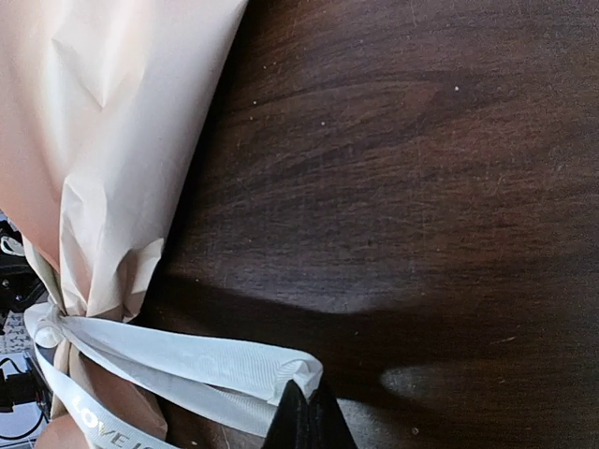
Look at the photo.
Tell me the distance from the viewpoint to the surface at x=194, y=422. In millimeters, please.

around 143mm

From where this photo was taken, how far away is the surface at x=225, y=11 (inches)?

around 4.5in

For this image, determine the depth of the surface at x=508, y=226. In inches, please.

around 3.0in

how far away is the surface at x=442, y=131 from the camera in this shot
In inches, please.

around 3.5in

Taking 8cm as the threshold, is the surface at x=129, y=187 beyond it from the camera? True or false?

true

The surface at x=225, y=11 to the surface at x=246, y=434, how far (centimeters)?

around 19.0cm

